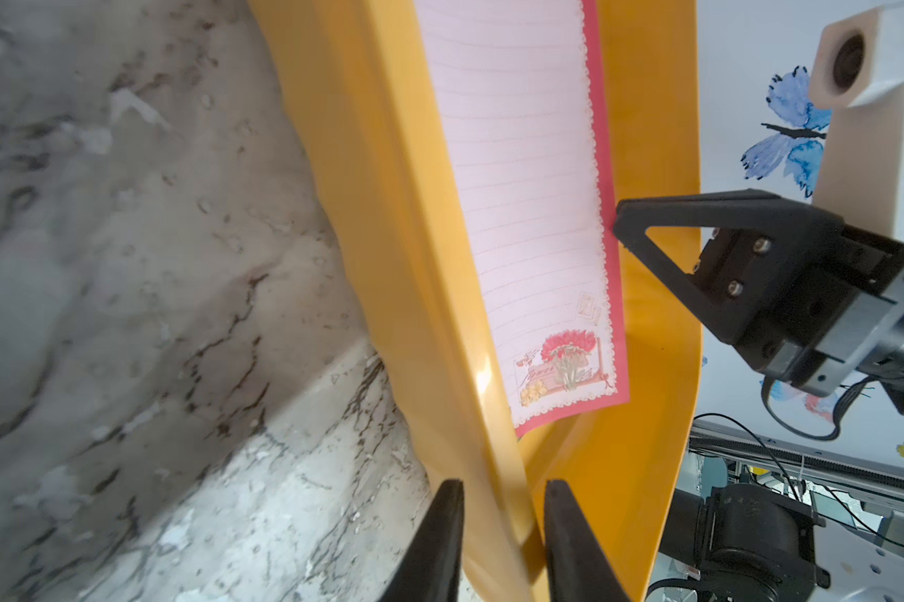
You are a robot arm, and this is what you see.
> What is the fingertip distance to the stationery paper @ (512, 48)?
about 14.2 cm
